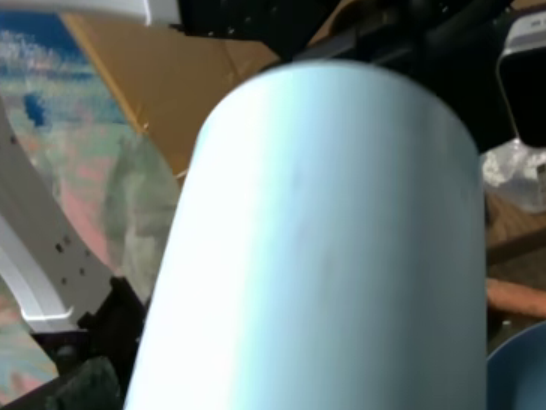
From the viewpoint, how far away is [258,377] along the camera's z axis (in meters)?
0.07

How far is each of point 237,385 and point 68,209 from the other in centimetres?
100.1

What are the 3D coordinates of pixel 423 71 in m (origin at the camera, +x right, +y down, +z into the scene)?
(0.054, -0.047, 0.169)

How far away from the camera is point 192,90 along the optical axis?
35.59 inches

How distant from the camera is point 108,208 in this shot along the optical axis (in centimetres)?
100.6

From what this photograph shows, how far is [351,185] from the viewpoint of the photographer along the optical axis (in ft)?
0.28

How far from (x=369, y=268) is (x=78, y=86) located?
921mm

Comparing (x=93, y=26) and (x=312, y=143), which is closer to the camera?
(x=312, y=143)

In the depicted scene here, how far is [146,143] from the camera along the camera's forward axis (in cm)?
96.3

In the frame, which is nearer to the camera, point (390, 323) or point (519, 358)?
point (390, 323)

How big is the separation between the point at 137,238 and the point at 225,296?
994mm

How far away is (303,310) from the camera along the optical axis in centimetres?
7.6

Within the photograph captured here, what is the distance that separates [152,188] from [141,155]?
7.0cm

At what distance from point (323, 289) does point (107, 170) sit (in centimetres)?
95.5

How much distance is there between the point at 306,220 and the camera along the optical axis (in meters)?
0.08

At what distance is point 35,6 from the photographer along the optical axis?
0.28 m

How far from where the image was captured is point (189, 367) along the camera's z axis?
0.08 metres

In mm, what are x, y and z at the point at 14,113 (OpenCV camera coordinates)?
(-443, -158, 909)

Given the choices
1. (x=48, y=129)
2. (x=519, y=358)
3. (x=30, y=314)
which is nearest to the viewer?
(x=519, y=358)

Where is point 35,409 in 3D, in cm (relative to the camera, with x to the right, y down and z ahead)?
(-3.5, 3.0, 7.6)

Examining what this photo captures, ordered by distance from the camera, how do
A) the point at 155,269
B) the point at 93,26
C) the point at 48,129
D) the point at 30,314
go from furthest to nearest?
1. the point at 155,269
2. the point at 48,129
3. the point at 93,26
4. the point at 30,314

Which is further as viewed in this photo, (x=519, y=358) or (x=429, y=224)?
(x=519, y=358)

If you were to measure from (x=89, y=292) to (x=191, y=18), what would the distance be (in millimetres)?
286
